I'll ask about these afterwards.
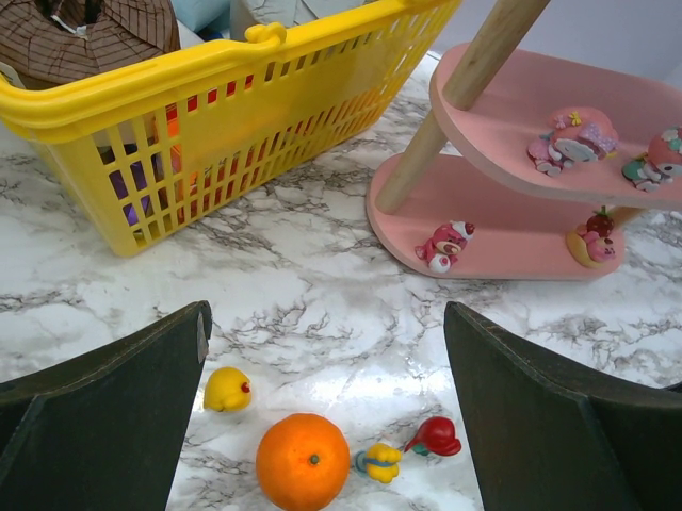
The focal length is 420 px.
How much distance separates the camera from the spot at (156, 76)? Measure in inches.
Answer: 8.6 inches
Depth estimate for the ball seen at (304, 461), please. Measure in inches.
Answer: 12.3 inches
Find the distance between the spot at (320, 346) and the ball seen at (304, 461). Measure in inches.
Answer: 5.2 inches
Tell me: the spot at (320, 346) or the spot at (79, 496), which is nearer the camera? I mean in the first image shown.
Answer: the spot at (79, 496)
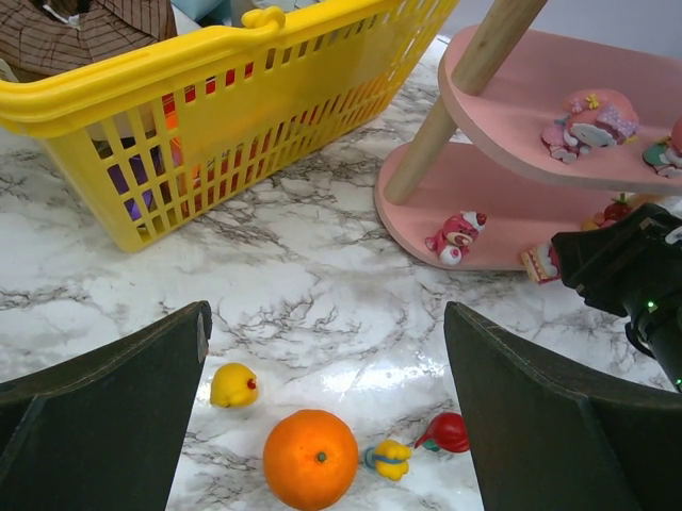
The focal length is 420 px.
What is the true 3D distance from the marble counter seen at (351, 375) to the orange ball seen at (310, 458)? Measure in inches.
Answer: 4.5 inches
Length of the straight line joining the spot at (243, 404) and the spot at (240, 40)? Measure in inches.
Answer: 10.2 inches
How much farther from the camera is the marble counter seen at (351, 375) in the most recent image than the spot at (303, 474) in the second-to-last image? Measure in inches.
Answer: 4.1 inches
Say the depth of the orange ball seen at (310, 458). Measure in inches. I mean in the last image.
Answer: 12.1 inches
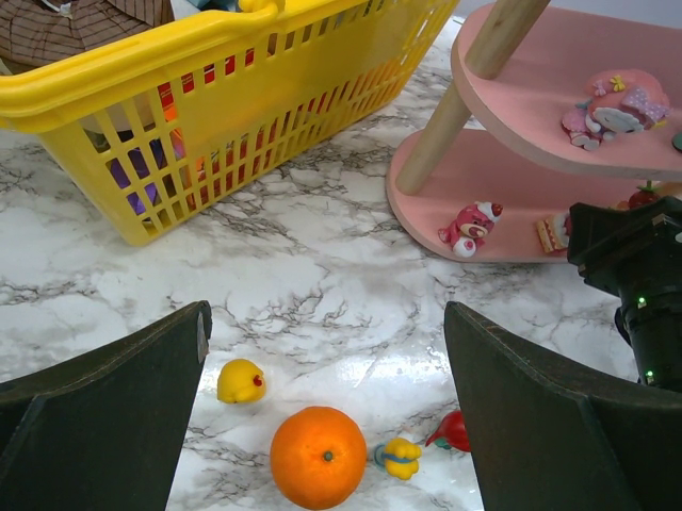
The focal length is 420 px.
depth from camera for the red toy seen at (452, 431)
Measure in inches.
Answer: 14.2 inches
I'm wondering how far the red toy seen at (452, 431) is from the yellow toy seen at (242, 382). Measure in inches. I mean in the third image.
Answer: 7.3 inches
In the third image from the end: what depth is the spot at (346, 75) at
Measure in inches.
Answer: 15.3 inches
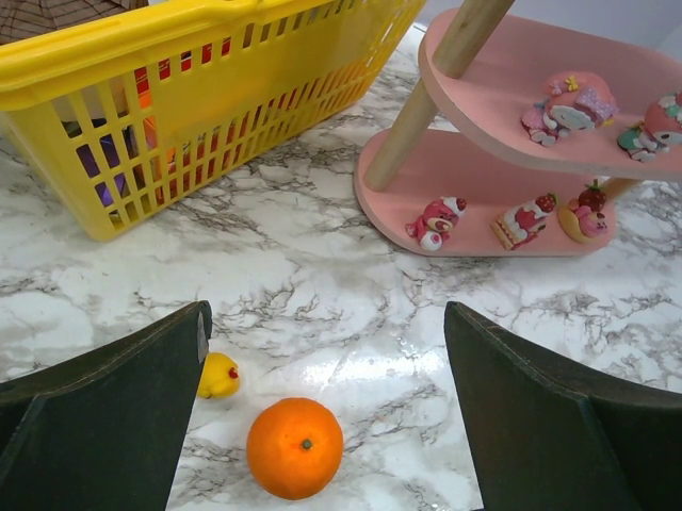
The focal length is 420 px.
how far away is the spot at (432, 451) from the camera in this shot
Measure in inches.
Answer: 15.8 inches
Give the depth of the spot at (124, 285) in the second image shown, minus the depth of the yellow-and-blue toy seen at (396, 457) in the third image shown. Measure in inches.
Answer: 2.3 inches
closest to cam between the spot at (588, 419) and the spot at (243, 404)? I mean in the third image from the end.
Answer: the spot at (588, 419)
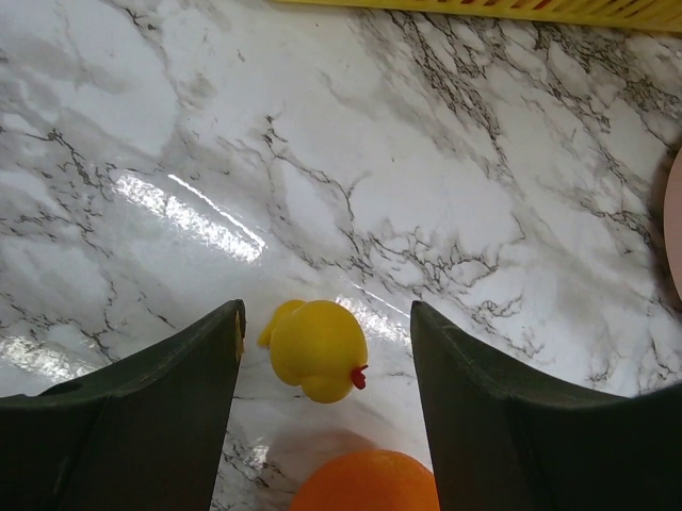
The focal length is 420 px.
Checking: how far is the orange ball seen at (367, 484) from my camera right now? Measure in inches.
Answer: 6.1 inches
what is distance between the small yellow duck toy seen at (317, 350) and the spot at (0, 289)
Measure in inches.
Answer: 5.1 inches
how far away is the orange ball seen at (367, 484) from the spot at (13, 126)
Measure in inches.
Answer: 8.0 inches
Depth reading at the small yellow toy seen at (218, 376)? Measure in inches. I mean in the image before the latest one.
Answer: 12.7 inches
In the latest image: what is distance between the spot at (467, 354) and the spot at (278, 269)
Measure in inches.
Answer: 4.8 inches
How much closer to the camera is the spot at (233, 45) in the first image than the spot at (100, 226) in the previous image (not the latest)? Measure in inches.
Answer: 4.3 inches
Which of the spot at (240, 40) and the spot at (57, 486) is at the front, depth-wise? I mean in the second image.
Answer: the spot at (57, 486)
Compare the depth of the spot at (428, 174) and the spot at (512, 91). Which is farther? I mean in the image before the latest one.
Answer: the spot at (428, 174)
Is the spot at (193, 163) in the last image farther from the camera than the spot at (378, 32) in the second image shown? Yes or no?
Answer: no
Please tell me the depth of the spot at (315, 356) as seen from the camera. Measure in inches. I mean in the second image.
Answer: 16.2 inches
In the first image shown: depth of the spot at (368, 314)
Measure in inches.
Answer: 18.2 inches
